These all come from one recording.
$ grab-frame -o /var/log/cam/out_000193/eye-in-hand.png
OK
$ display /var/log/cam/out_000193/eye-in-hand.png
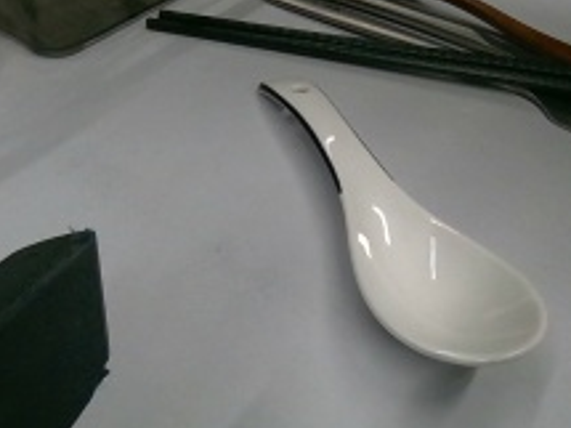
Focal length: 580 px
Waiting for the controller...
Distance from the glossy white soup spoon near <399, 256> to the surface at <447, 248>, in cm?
1.4 centimeters
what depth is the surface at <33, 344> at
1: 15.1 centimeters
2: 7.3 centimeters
2
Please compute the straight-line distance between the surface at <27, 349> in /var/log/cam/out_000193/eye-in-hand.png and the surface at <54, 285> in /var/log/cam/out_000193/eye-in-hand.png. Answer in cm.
0.9 centimeters
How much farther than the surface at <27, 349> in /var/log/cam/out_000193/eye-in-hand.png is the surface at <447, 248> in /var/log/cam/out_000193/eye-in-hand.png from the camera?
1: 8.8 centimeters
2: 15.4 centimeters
1
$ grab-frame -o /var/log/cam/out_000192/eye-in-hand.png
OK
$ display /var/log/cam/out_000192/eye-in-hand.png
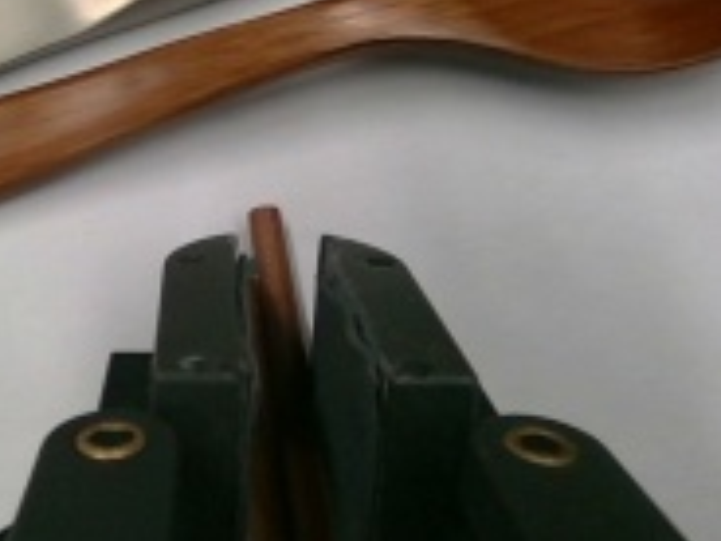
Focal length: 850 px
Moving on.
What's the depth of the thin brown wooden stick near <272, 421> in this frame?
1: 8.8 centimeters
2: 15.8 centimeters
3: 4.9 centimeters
1
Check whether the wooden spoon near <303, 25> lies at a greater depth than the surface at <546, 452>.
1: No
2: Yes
2
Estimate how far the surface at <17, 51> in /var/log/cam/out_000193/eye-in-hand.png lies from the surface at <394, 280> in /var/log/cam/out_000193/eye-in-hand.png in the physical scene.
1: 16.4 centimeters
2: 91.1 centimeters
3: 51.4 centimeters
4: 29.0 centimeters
1
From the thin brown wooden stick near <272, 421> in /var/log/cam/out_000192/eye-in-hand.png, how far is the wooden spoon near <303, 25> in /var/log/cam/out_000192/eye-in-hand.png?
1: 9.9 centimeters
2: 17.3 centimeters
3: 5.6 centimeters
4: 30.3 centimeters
3
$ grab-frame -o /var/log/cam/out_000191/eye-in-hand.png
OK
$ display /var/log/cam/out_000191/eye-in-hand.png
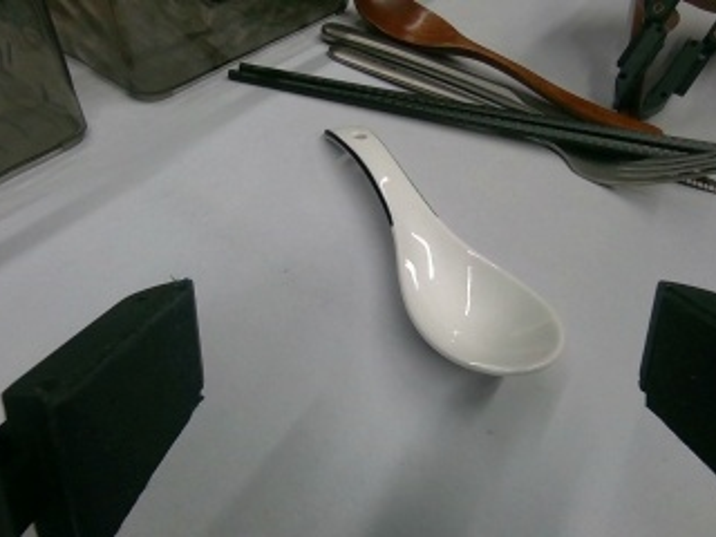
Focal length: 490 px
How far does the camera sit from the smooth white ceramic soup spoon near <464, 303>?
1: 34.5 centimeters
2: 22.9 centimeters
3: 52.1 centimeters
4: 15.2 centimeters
4
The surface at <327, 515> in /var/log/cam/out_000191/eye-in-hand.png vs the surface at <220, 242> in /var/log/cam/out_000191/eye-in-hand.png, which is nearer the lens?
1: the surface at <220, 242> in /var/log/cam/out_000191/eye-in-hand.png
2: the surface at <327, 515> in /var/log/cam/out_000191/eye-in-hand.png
2
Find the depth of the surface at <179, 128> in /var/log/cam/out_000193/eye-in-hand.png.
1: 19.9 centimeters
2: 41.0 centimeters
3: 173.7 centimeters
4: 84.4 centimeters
1
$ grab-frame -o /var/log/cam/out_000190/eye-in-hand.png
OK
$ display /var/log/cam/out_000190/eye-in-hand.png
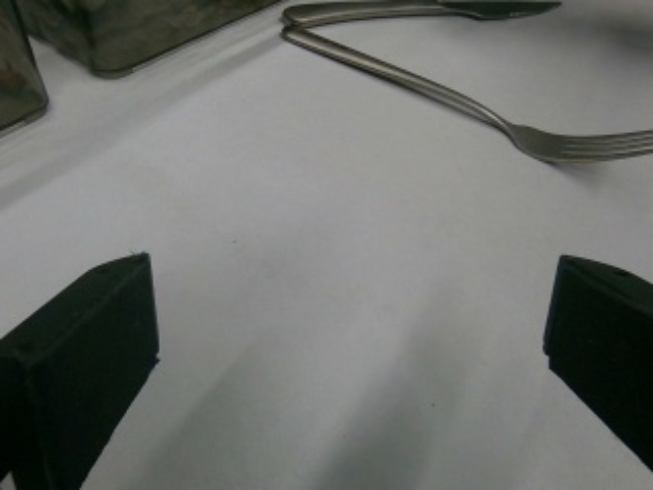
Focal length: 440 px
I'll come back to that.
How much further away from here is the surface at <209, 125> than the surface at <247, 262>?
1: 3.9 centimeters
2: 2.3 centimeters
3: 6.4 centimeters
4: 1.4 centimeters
1
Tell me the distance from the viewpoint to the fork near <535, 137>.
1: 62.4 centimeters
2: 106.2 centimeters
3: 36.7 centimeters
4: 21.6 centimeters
4
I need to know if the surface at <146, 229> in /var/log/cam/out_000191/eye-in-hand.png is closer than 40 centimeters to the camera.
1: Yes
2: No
1
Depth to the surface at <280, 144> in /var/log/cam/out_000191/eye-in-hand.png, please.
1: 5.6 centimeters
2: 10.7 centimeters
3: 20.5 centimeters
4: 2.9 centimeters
3
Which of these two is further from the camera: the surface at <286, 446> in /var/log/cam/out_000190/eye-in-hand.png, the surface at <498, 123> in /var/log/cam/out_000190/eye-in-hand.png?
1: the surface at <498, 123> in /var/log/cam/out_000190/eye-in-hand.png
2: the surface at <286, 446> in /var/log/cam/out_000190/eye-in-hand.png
1
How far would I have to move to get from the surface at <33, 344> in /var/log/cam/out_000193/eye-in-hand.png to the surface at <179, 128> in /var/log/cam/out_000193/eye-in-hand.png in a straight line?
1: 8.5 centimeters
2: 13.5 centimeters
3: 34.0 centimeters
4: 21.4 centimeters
2
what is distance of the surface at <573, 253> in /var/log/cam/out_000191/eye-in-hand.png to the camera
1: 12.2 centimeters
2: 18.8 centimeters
2
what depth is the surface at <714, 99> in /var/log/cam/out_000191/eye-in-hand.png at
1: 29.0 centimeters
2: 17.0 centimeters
1
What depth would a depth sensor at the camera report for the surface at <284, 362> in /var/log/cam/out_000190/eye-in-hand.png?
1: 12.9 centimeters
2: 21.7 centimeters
1
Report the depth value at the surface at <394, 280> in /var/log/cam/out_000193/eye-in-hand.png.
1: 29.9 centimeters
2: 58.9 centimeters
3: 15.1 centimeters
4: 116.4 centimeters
3
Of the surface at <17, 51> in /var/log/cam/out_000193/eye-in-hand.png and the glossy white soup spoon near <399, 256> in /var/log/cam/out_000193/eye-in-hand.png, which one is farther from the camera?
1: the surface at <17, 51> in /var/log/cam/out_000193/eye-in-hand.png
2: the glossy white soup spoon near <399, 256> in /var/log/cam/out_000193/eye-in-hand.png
1
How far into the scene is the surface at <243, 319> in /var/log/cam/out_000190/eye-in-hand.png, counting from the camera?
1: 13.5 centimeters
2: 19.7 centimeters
1
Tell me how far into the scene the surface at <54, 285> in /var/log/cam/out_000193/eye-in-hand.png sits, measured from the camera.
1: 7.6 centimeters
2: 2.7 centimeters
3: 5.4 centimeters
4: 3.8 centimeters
1
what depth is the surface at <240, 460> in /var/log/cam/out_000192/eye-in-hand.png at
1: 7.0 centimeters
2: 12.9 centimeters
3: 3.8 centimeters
1
